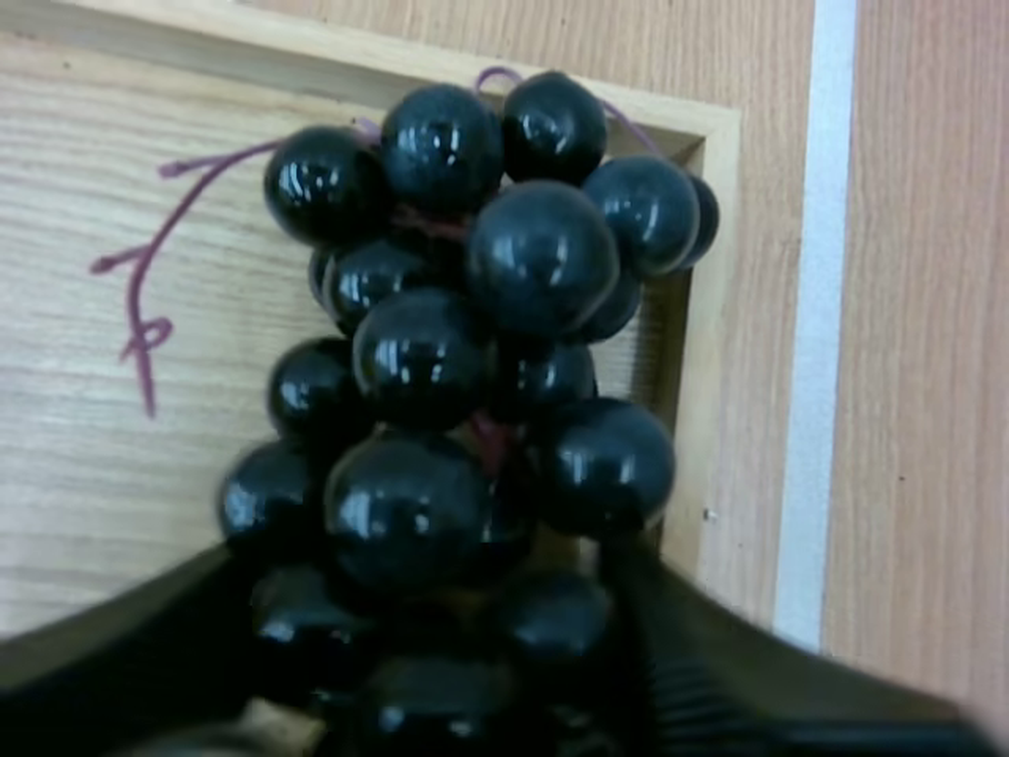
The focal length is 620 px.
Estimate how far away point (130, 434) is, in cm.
12.8
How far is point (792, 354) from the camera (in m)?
0.153
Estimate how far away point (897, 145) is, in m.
0.163
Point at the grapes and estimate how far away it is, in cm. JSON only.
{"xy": [473, 363], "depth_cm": 8.5}
